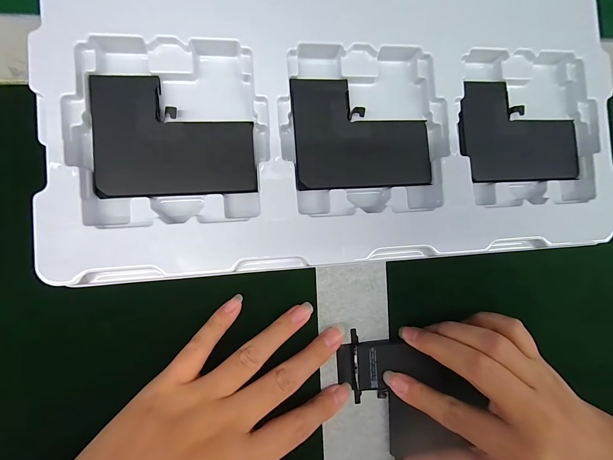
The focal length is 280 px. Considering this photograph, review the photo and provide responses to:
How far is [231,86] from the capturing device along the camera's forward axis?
0.15 m

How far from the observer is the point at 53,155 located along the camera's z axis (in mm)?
130

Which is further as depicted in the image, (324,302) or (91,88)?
(324,302)

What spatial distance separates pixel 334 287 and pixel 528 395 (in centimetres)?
12.2

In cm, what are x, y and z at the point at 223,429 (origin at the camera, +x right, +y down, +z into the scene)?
(-4.3, 10.3, 14.7)

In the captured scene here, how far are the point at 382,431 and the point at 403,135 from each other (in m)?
0.20

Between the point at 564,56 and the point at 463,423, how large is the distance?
23.4 centimetres

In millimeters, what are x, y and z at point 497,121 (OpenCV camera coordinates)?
(116, -66, 172)

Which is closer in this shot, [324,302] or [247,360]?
[247,360]

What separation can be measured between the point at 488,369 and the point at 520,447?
0.04 m

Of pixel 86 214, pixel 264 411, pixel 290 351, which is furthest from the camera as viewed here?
pixel 290 351

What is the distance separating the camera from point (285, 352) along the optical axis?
7.16 inches

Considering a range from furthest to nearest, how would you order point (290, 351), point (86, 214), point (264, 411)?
point (290, 351) → point (264, 411) → point (86, 214)

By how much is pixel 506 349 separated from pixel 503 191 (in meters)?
0.09

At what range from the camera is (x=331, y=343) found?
18.5cm

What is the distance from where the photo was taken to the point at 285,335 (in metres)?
0.18

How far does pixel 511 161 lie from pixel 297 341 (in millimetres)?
174

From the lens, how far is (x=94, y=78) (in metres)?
0.14

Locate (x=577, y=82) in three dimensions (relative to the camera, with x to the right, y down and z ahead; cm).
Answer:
(16.9, -9.2, 17.7)

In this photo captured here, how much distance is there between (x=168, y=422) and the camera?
0.471ft

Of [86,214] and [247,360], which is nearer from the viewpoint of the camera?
[86,214]

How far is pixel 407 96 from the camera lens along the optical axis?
169 millimetres

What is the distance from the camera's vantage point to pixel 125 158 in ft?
0.46
